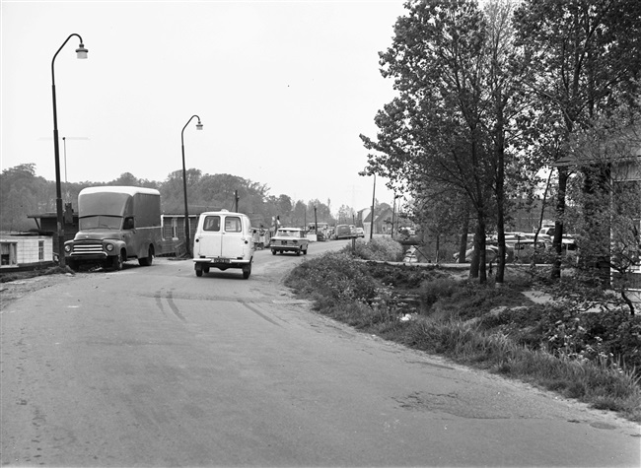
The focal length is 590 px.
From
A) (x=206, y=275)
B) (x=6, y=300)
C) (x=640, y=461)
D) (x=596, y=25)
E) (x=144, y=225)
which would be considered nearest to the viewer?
(x=640, y=461)

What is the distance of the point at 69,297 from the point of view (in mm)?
13648

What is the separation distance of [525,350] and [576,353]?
885mm

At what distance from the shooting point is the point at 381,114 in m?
18.9

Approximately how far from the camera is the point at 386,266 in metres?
28.3

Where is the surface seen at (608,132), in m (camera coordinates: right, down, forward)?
(4.99, -1.76, 10.26)

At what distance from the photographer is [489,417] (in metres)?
6.11

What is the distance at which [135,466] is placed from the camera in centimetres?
445

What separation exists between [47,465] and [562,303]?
9185 millimetres

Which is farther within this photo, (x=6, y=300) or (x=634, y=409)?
(x=6, y=300)

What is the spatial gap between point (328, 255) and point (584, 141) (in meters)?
22.7

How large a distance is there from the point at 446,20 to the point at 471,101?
245 cm

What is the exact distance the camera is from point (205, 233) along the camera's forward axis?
67.7ft

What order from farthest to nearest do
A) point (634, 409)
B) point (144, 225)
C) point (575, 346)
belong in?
point (144, 225) > point (575, 346) > point (634, 409)

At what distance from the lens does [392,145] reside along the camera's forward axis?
62.3 feet

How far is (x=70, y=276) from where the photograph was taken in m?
19.5

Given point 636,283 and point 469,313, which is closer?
point 636,283

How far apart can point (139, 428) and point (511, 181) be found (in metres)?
16.5

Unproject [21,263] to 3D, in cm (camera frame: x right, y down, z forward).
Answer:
(-1331, 132, 2639)

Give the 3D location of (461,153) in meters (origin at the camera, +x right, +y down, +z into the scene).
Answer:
(4.34, -2.50, 18.33)

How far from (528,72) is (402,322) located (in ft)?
29.8

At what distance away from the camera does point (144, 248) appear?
25938 mm

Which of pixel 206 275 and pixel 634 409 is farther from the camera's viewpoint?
pixel 206 275
